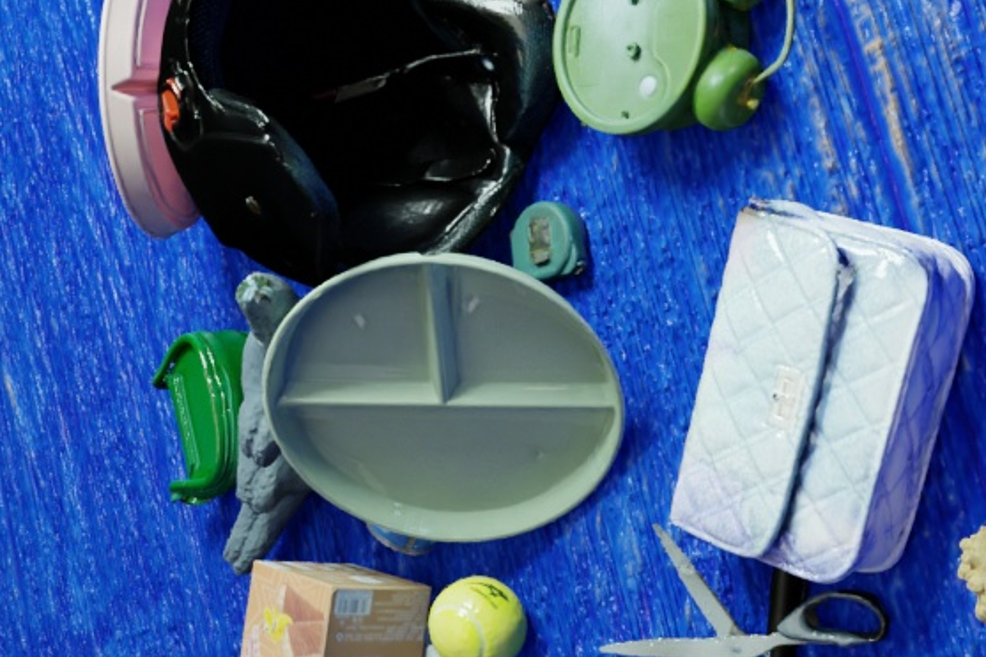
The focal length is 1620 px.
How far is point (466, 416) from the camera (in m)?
1.016
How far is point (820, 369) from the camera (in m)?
0.853
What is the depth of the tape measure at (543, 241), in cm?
106.2
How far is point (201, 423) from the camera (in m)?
1.274
